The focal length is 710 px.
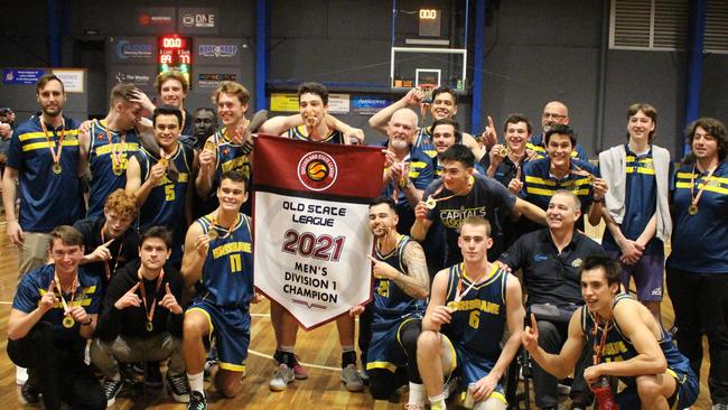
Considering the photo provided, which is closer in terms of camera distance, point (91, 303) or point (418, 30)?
point (91, 303)

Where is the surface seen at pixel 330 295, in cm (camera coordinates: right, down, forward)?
(-21, 57, 453)

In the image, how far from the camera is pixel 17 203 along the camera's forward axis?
1291 cm

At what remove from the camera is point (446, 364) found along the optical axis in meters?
3.94

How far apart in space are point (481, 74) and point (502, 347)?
10.6 metres

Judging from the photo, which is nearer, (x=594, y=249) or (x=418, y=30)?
(x=594, y=249)

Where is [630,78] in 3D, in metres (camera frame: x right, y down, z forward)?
(5.29, -2.51, 14.19)

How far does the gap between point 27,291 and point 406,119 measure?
8.20 feet

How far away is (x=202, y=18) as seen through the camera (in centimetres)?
1430

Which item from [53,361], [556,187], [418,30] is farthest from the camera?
[418,30]

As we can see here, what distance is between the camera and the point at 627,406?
3.54 metres

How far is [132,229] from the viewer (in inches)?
177

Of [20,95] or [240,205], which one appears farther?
[20,95]

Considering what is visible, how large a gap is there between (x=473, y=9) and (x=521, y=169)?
9853 mm

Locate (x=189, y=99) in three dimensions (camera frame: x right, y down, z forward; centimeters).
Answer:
(-348, -212, 1427)

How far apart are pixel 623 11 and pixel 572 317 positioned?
1192 cm

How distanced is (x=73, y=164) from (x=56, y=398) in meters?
1.60

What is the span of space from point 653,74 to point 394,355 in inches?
468

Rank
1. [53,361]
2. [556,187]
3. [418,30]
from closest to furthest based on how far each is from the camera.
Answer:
[53,361], [556,187], [418,30]

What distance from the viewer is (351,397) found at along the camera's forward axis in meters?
4.50

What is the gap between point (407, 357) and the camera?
4.23 metres

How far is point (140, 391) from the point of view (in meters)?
4.51

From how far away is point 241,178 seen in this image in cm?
432
